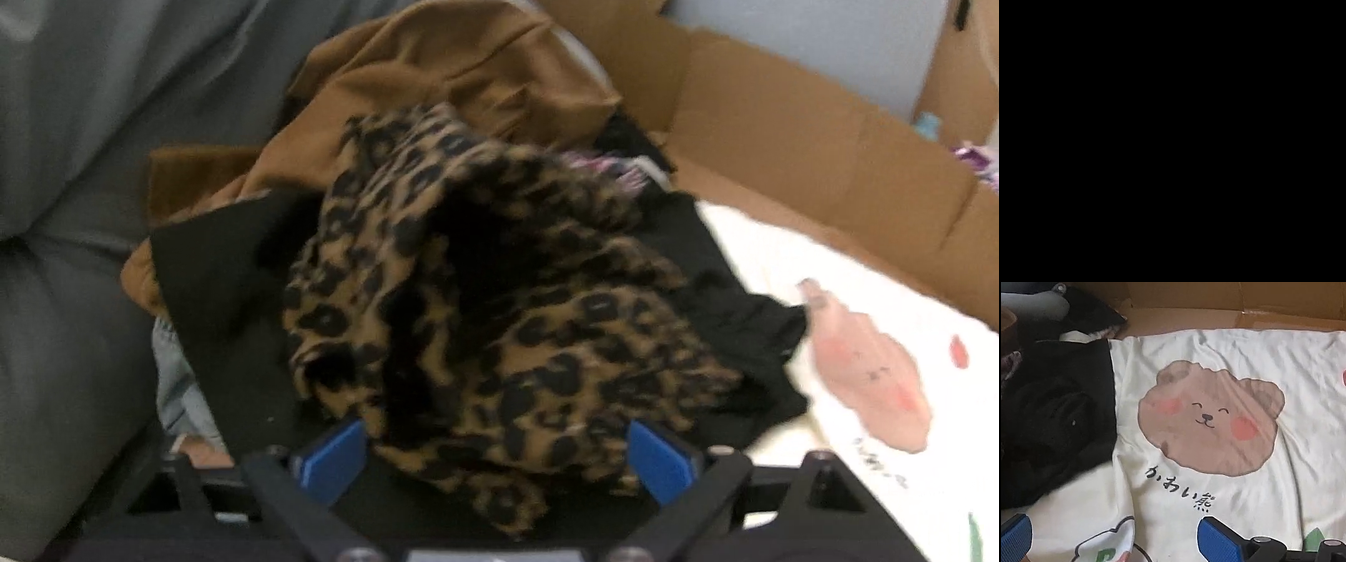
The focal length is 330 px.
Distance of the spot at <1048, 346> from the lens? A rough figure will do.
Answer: 595 millimeters
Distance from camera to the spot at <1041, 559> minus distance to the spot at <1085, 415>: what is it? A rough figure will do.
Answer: -87 millimeters
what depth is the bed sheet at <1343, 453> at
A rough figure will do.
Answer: 360 millimeters
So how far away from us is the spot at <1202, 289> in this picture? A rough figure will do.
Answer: 674 millimeters
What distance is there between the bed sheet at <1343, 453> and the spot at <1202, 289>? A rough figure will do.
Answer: 472 millimeters
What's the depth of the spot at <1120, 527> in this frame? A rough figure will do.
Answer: 349 millimeters
